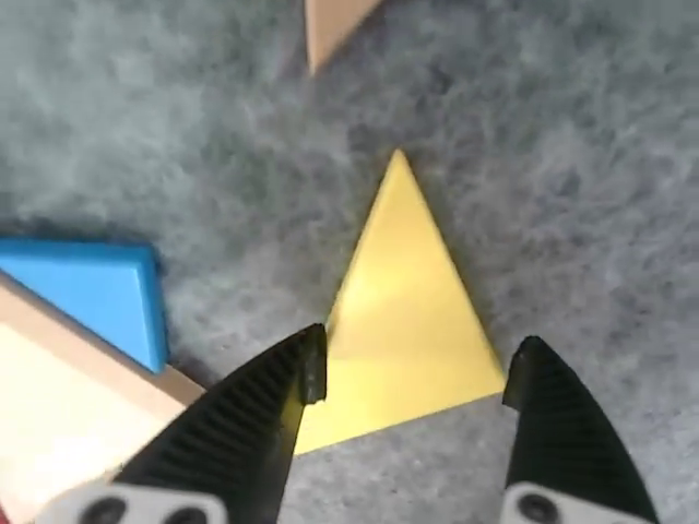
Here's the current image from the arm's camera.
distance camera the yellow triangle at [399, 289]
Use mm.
125 mm
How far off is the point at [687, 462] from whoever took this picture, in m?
0.157 m
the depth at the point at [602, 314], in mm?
131 mm
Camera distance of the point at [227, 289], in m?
0.133 m
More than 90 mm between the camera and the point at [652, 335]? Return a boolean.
True
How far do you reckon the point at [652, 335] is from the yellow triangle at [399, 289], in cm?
7.0 cm
